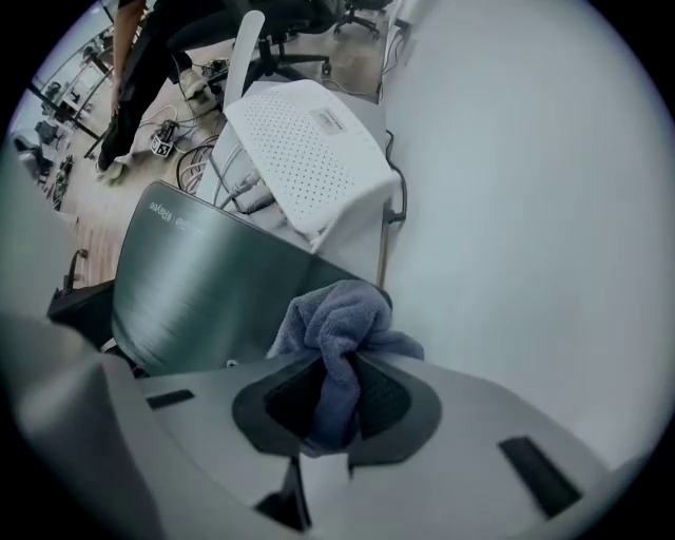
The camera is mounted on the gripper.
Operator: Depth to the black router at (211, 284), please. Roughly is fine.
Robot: It's 4 inches away.
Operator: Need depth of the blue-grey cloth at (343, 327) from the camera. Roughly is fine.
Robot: Roughly 4 inches from the viewpoint.
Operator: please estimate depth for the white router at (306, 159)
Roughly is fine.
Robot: Maybe 5 inches.
